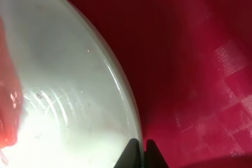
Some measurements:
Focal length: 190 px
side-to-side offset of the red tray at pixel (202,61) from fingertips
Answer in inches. 1.1 in to the right
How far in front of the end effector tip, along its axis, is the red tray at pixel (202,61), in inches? about 0.4 in
